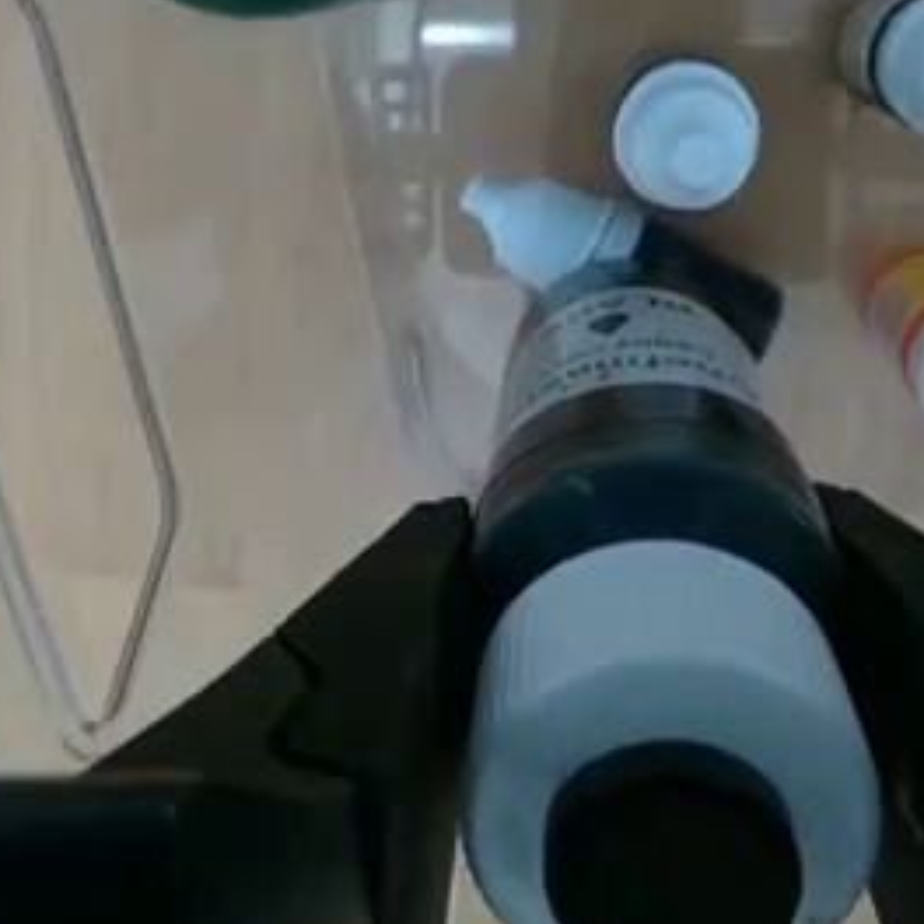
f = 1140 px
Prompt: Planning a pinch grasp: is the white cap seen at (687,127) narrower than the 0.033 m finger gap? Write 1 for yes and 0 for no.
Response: 1

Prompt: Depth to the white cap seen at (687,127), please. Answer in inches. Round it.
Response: 5

